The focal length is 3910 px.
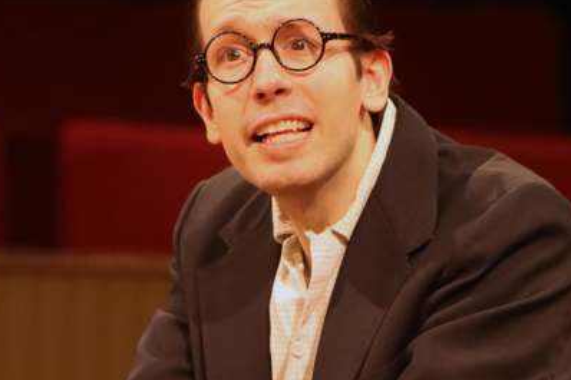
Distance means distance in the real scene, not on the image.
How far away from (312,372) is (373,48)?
0.46 m

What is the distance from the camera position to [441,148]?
532 cm

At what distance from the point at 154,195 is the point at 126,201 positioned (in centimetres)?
6

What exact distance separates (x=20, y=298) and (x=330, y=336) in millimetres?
3786

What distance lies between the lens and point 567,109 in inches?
466

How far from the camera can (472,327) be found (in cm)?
473

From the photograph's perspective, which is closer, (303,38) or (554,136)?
(303,38)

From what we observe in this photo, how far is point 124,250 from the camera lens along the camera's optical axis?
29.5 ft

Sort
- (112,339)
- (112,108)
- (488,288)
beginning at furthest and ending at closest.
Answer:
(112,108), (112,339), (488,288)

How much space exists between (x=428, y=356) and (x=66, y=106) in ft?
19.1

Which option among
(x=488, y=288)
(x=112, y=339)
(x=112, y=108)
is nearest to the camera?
(x=488, y=288)

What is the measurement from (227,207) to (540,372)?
3.11 feet

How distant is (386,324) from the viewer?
4902mm

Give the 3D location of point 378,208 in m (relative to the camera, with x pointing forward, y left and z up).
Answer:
(5.12, -0.12, -0.02)

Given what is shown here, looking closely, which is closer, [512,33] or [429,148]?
[429,148]

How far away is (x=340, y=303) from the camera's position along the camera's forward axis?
16.4 feet

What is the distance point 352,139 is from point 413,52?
5541 millimetres

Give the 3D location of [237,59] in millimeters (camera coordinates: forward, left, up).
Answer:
(5094, 63, 170)

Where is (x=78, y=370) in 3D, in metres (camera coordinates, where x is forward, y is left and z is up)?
(8.73, 0.46, -0.40)

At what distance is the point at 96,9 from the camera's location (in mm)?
10510

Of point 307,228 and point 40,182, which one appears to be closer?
point 307,228

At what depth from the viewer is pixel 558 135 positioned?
440 inches

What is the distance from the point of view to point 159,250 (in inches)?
354
